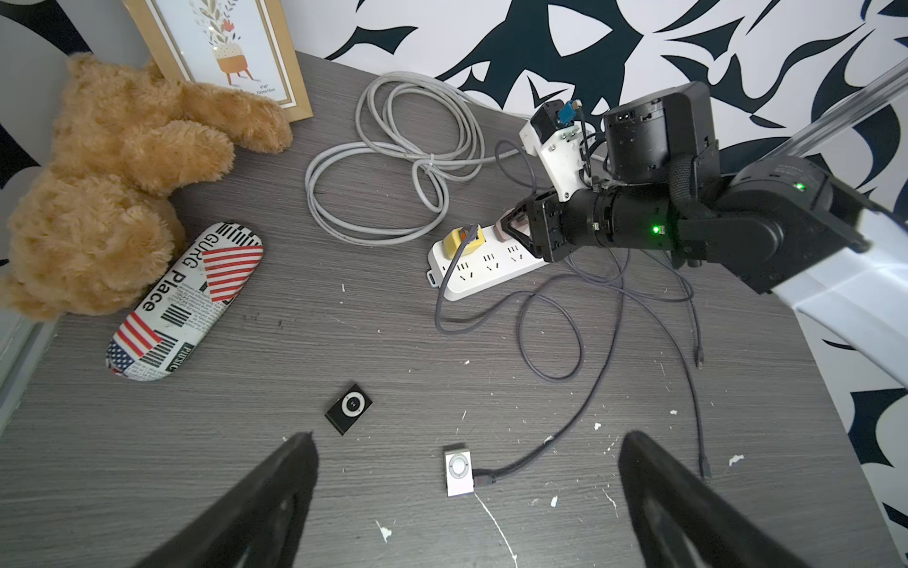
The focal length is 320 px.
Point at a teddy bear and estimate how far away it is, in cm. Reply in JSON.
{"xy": [108, 197], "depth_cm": 27.1}
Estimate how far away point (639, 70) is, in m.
0.576
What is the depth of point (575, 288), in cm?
49.9
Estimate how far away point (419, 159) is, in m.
0.470
